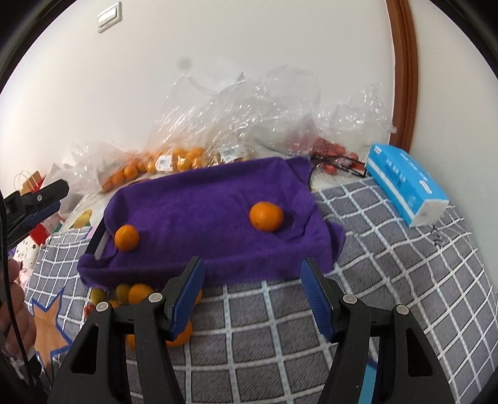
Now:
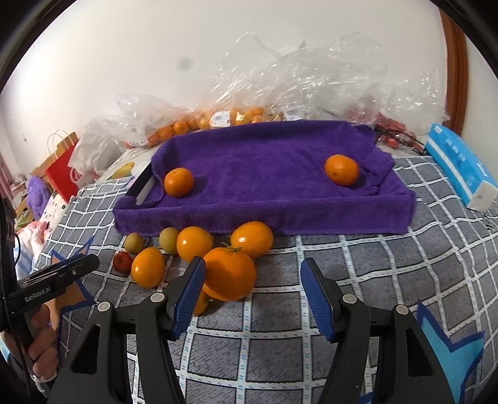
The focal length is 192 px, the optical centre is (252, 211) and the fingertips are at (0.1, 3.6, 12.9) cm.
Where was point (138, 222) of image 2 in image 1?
[99, 278]
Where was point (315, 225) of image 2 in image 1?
[239, 275]
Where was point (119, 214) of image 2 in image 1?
[83, 271]
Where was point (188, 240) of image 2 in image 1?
[137, 294]
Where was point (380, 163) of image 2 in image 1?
[304, 205]
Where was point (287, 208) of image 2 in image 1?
[208, 266]
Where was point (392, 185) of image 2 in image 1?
[313, 228]
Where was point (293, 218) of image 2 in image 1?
[215, 272]
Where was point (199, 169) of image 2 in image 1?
[145, 222]
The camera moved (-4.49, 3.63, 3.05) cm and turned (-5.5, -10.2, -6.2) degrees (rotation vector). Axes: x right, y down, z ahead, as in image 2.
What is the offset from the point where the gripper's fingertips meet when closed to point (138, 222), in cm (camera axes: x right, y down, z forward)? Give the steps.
Match in image 1: (99, 278)
Lens distortion: too large to triangulate
Estimated depth ≈ 18.5 cm
Right of the camera ≈ -12.6 cm
Down from the camera ≈ 1.2 cm
Offset = (right, down, depth) − fingertips = (-12.6, 1.2, 18.5) − (0.1, 3.6, 12.9) = (-12.7, -2.4, 5.6) cm
Between the fingers? no
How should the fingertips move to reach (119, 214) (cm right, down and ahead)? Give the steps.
Match in image 1: (83, 271)
Lens distortion: too large to triangulate
Estimated depth ≈ 18.5 cm
Right of the camera ≈ -15.5 cm
Down from the camera ≈ 0.3 cm
Offset = (right, down, depth) − fingertips = (-15.5, 0.3, 18.5) − (0.1, 3.6, 12.9) = (-15.6, -3.3, 5.6) cm
Between the fingers? no
